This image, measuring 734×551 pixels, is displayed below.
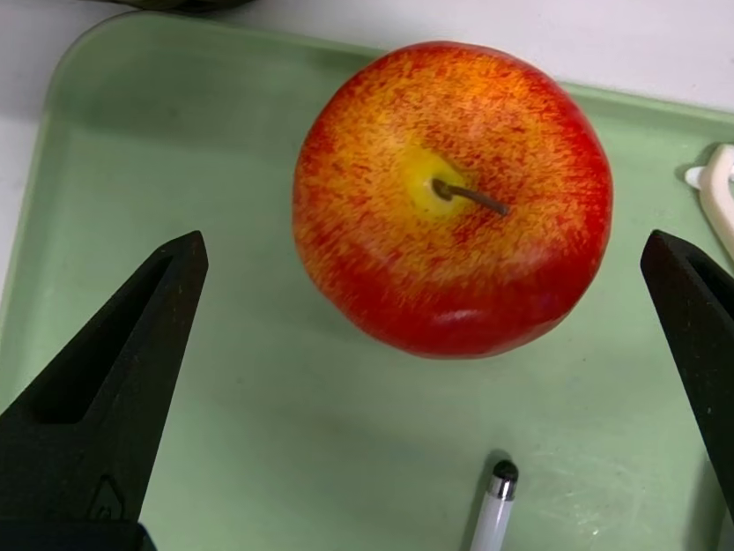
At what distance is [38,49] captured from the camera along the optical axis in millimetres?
223

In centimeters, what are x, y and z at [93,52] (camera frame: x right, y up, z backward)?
(-10.2, 8.3, -21.5)

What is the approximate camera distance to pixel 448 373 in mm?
198

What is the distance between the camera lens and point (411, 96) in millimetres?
133

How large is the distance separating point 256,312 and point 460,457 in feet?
0.284

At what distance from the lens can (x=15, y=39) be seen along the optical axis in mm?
224

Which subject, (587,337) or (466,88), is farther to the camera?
(587,337)

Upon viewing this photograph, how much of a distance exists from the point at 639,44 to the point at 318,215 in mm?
139

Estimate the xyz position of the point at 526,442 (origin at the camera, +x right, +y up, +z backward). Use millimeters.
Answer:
(54, -57, -194)

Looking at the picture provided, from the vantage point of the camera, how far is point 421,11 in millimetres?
205

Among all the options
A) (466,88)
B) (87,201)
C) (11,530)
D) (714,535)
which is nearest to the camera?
(11,530)

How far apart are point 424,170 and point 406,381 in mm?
89

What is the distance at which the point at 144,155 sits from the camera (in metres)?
0.212

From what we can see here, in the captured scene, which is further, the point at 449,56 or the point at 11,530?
the point at 449,56

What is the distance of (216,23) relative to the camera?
0.207m

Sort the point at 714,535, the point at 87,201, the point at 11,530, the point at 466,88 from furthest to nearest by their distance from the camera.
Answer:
the point at 87,201 → the point at 714,535 → the point at 466,88 → the point at 11,530

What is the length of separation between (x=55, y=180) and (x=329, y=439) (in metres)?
0.138

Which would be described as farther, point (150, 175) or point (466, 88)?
point (150, 175)

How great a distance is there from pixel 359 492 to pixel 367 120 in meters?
0.126

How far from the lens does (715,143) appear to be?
0.193 meters

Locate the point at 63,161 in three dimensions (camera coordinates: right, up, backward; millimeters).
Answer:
(-113, 42, -214)

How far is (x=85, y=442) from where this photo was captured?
0.244 ft

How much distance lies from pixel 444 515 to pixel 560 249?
0.366 feet
